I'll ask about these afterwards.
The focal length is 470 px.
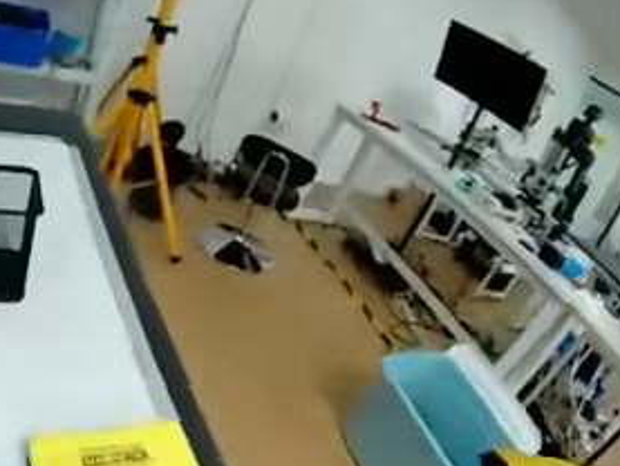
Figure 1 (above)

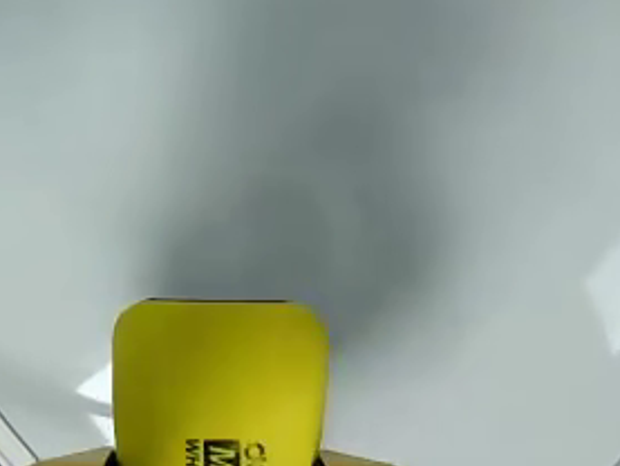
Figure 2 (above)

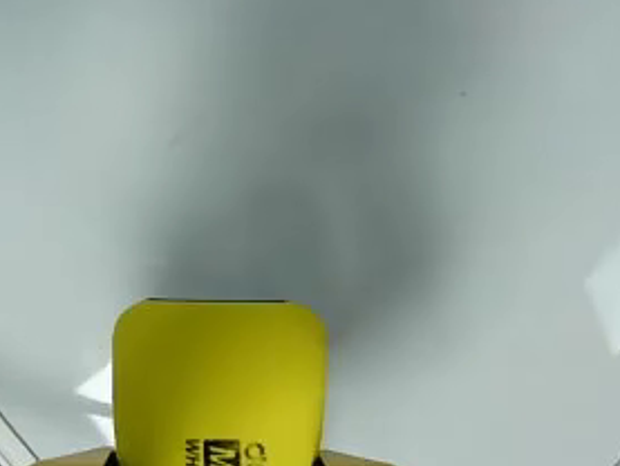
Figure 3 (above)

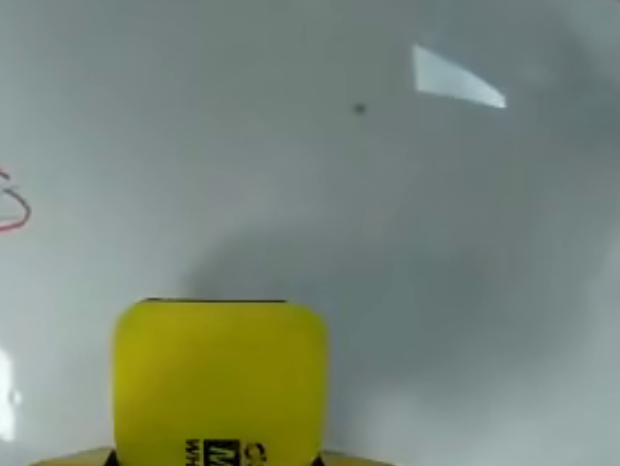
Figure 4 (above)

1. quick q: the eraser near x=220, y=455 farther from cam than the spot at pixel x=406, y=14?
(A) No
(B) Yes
A
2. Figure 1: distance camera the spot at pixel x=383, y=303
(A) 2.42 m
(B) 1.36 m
A
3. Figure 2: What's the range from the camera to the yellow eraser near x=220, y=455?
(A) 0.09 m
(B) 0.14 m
A
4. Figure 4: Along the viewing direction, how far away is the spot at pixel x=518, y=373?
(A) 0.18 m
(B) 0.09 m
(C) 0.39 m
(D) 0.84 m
A
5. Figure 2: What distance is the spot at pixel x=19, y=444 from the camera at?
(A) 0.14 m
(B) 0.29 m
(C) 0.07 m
A
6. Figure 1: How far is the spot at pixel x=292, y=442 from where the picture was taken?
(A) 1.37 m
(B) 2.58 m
A
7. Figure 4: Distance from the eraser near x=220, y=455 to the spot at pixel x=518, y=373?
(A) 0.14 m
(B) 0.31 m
A
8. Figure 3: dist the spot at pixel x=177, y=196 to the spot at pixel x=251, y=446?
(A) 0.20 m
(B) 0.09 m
B
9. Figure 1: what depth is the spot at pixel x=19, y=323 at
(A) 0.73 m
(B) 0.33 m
B
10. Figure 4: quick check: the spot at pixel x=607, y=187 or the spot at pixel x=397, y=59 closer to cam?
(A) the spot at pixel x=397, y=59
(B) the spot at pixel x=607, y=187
A
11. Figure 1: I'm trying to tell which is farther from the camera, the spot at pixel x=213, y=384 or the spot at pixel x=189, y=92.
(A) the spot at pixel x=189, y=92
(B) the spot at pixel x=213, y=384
A
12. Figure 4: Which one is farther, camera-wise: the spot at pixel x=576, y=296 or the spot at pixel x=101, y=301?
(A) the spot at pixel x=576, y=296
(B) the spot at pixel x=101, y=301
A
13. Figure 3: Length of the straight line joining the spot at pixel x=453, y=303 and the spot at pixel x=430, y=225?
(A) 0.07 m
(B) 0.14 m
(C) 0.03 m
C
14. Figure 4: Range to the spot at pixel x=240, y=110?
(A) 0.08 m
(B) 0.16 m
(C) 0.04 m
B
